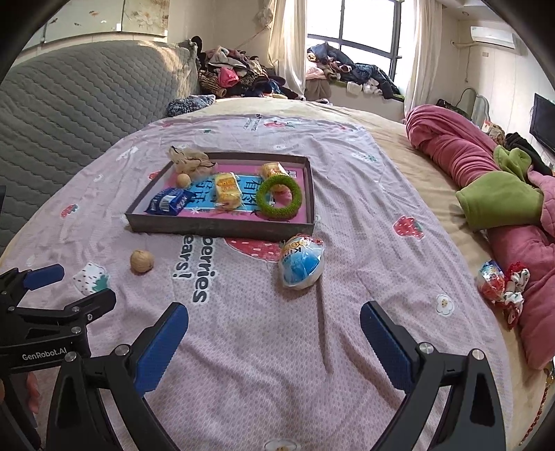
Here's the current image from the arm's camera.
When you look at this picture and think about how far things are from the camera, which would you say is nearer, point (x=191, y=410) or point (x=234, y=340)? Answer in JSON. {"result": "point (x=191, y=410)"}
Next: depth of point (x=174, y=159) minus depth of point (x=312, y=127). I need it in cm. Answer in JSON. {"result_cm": -32.8}
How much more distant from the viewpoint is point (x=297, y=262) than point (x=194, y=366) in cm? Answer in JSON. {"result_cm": 4.9}
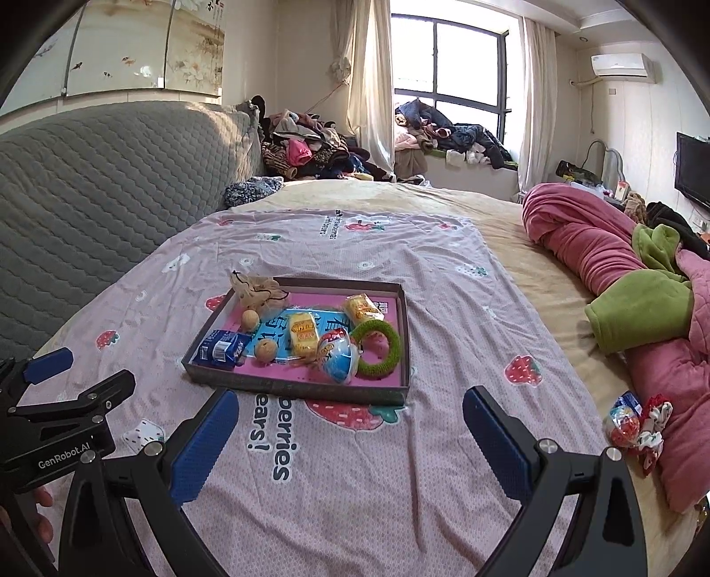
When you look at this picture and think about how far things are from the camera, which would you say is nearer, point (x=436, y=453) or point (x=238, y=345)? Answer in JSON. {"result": "point (x=436, y=453)"}
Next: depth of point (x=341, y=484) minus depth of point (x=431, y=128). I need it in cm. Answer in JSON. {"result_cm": -205.4}
